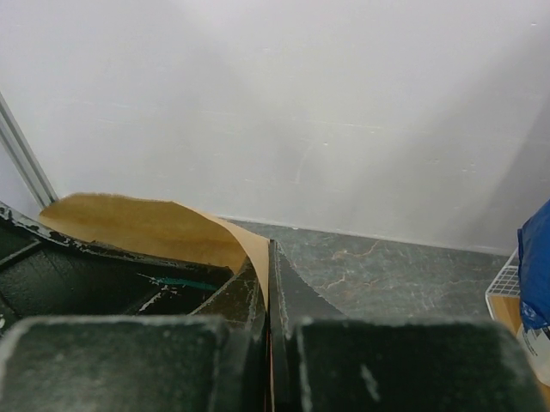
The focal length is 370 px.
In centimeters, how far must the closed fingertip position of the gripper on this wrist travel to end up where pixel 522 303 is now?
37.4

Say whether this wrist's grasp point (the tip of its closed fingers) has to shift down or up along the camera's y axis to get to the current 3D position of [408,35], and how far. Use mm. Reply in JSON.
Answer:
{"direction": "up", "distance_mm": 239}

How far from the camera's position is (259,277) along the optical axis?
0.342ft

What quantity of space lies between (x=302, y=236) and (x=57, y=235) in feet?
2.043

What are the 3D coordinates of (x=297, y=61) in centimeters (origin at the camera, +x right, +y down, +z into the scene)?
(3.3, -20.8, 53.1)

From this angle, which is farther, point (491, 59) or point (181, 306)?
point (491, 59)

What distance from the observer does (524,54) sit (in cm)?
46.6

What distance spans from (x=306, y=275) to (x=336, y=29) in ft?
1.295

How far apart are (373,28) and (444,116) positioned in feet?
0.548

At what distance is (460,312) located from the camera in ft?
1.961

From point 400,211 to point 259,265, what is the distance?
0.604 metres

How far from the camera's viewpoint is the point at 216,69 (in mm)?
562

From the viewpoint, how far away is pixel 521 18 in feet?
1.445

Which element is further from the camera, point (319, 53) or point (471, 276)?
point (471, 276)

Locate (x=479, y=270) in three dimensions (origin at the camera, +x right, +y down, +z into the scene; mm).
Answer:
(363, 116, 657)

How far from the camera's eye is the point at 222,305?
0.085 m

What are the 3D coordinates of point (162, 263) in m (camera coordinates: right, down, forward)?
(-0.042, 0.021, 0.138)

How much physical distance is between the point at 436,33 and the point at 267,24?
0.221m

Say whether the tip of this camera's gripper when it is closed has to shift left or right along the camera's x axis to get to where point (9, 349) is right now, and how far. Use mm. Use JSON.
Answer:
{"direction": "left", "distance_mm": 21}

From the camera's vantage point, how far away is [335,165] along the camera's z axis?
635mm

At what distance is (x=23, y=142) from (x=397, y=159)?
2.351 feet

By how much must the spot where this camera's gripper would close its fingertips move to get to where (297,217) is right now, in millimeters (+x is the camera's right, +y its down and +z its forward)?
(47, 5, 583)

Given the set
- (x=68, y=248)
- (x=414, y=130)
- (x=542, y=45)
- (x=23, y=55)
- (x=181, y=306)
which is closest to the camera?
(x=68, y=248)

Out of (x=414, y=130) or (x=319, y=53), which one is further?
(x=414, y=130)

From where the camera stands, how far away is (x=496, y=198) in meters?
0.615

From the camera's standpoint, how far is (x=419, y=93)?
0.526 metres

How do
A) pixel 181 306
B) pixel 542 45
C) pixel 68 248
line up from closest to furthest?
pixel 68 248 → pixel 181 306 → pixel 542 45
